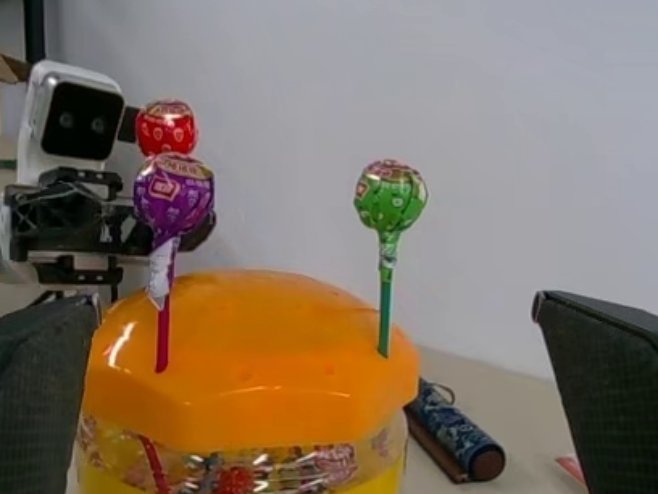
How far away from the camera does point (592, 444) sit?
0.280ft

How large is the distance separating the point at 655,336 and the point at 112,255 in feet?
0.912

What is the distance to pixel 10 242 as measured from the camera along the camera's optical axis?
0.317 m

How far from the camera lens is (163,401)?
19.5cm

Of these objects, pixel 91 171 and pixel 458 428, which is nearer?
pixel 91 171

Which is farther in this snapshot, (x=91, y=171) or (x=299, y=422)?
(x=91, y=171)

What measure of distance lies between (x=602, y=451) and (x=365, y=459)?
0.139m

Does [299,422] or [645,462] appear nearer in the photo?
[645,462]

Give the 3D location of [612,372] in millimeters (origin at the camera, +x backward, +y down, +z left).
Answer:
(-81, 16, -36)

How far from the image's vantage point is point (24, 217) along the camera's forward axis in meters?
0.298

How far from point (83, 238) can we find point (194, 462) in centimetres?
14.7

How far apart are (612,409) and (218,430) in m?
0.136

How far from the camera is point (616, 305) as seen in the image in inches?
3.57

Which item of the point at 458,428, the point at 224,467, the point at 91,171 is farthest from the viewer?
the point at 458,428

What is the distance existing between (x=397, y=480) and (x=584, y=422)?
6.18 inches

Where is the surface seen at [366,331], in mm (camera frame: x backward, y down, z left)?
(-232, 31, -13)

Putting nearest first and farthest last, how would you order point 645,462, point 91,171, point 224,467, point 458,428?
1. point 645,462
2. point 224,467
3. point 91,171
4. point 458,428

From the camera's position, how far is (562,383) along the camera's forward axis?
97 mm

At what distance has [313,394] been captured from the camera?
0.198 m

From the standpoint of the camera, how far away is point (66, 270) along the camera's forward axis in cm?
31.6

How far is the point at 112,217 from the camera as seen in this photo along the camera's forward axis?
0.303 m

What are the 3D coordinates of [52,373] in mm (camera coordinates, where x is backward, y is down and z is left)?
(-79, 16, 36)
